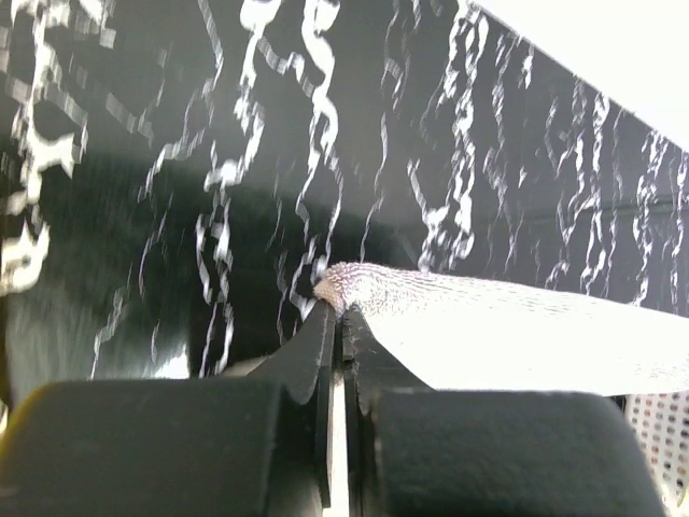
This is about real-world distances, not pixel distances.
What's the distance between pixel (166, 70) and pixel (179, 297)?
Roughly 0.122 m.

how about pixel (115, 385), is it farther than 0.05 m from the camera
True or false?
false

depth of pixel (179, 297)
0.226 m from the camera.

